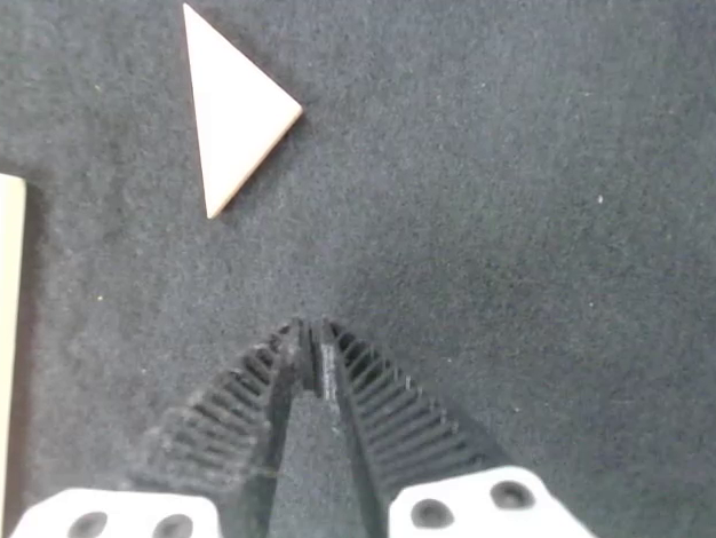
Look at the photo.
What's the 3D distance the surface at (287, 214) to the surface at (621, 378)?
The surface at (287, 214) and the surface at (621, 378) are 10.1 centimeters apart.
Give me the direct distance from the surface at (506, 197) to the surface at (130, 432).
A string stretched from the surface at (506, 197) to the surface at (130, 432) would measure 11.7 centimeters.
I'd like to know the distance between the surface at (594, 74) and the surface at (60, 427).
The distance from the surface at (594, 74) to the surface at (60, 427) is 16.6 centimeters.
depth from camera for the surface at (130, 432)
The surface at (130, 432) is at a depth of 14.0 centimeters.
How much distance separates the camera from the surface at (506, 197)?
Relative to the camera, the surface at (506, 197) sits at a depth of 13.4 centimeters.
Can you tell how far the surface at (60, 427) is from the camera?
The surface at (60, 427) lies at roughly 13.9 centimeters from the camera.
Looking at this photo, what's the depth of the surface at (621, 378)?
In camera coordinates, the surface at (621, 378) has a depth of 14.4 centimeters.
